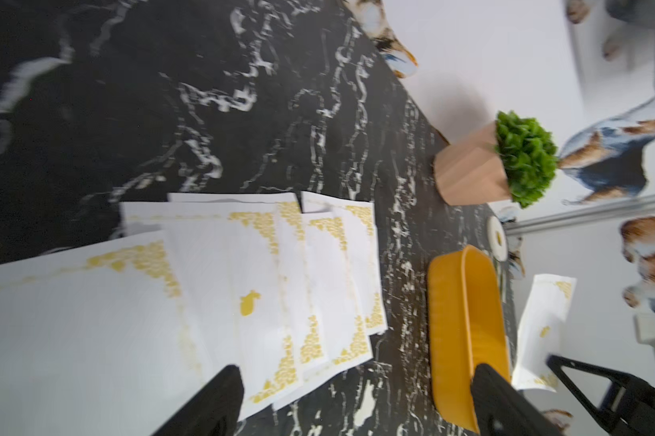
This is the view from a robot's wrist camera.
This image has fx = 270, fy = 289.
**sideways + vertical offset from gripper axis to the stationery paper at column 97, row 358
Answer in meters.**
left by 0.139 meters / down by 0.034 meters

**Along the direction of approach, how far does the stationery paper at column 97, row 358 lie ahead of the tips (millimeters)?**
35 millimeters

